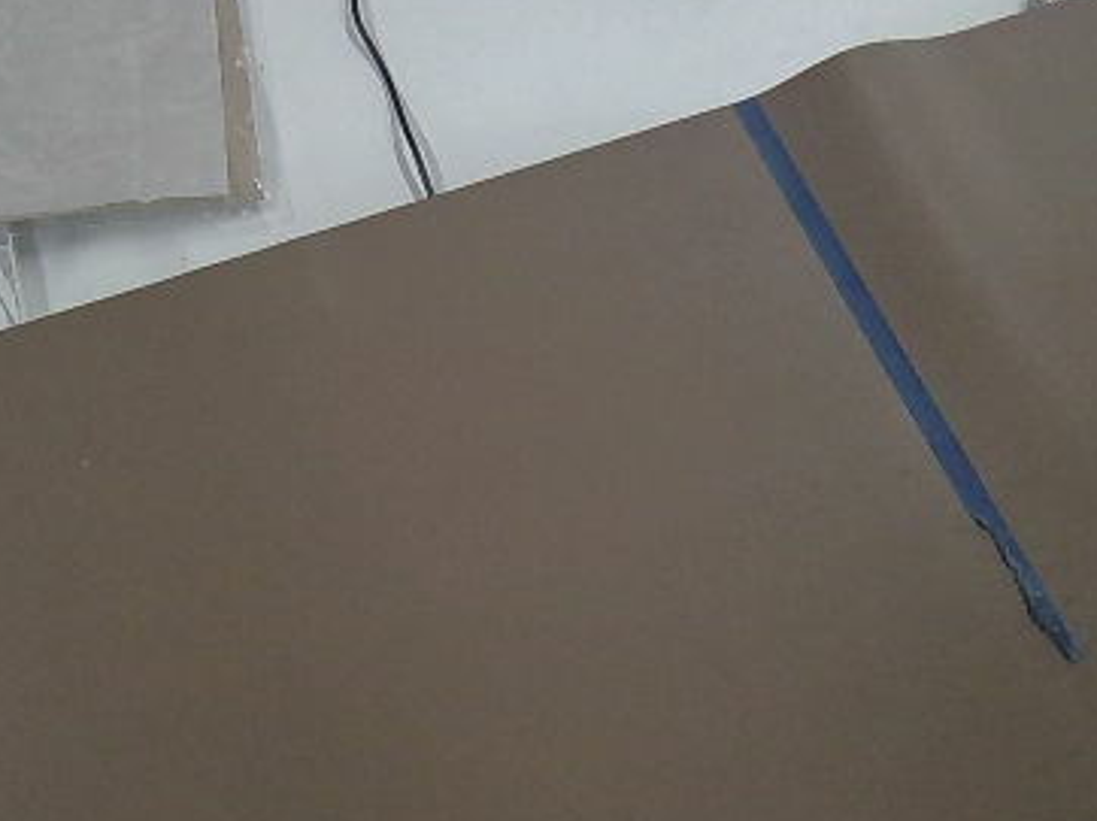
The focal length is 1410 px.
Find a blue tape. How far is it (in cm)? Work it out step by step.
Position in the image: (795, 189)
Edge pixels: (745, 105), (1071, 658)
Size in the image = sqrt((1071 - 745)**2 + (658 - 105)**2) = 642 px
Actual size ~ 25.2 cm
Depth = focal length * actual size / size in the image = 1410 * 25.2 / 642 = 55.3 cm
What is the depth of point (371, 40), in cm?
73.4
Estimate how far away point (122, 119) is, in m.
0.705
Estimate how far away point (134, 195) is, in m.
0.685
